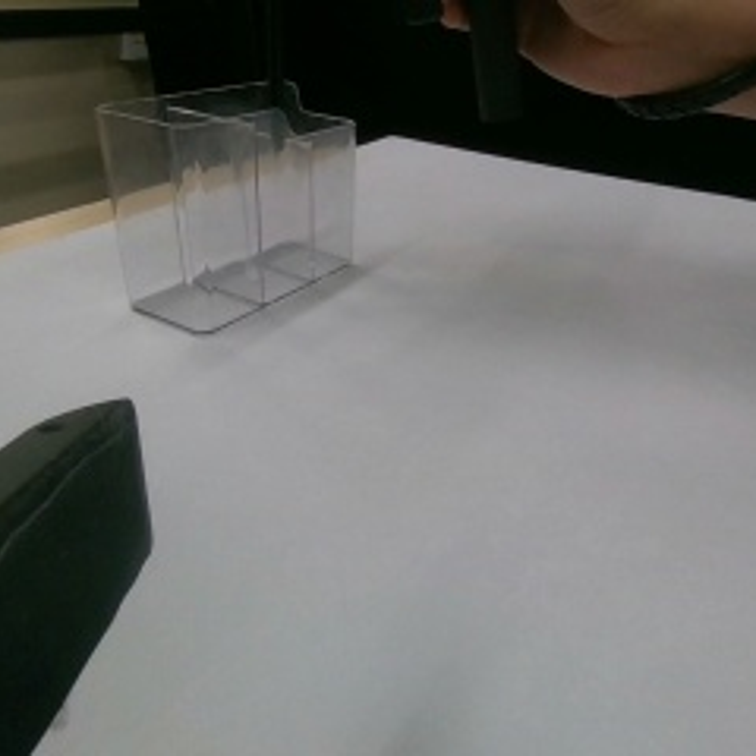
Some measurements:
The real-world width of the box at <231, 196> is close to 13.1 cm.
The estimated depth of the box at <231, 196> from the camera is 31.9 cm.
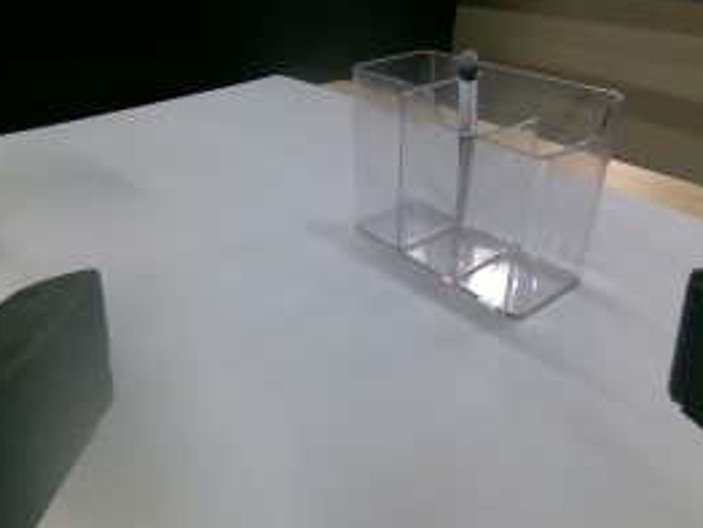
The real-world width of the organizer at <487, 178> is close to 13.3 cm.
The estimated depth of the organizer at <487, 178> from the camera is 26.4 cm.
